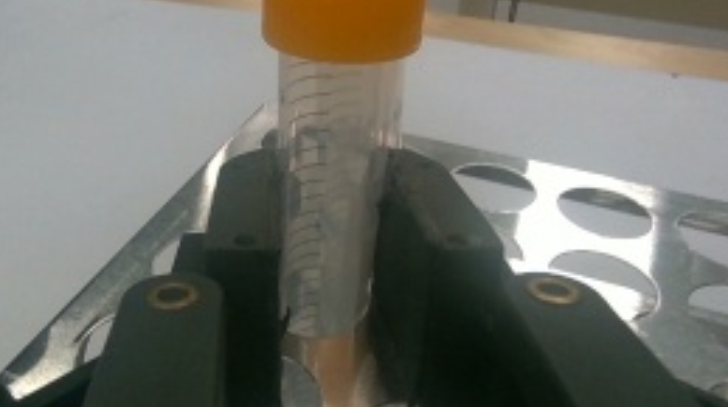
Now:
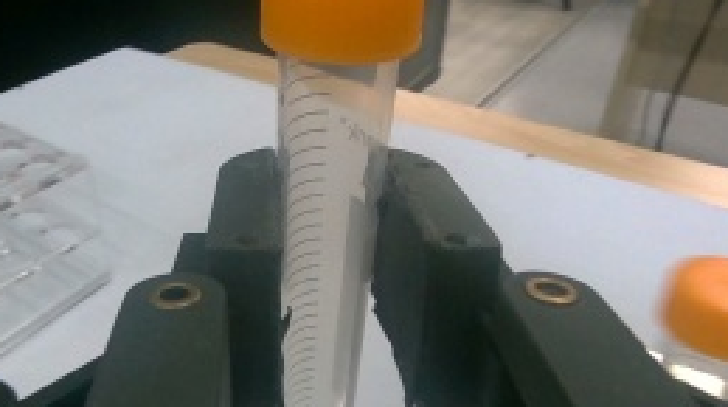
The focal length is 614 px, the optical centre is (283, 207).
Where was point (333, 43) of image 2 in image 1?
moved
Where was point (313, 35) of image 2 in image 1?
moved
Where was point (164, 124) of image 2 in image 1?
out of view
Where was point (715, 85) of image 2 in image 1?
out of view
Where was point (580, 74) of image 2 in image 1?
out of view
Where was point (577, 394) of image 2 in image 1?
on the gripper
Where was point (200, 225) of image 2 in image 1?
out of view
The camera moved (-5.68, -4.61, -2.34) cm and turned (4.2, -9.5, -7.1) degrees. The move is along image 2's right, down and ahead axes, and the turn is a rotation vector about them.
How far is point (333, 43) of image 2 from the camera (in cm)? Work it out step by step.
In image 1: it moved, so can't triangulate
Depth ≈ 6.8 cm
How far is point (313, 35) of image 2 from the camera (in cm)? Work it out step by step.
In image 1: it moved, so can't triangulate
Depth ≈ 6.8 cm
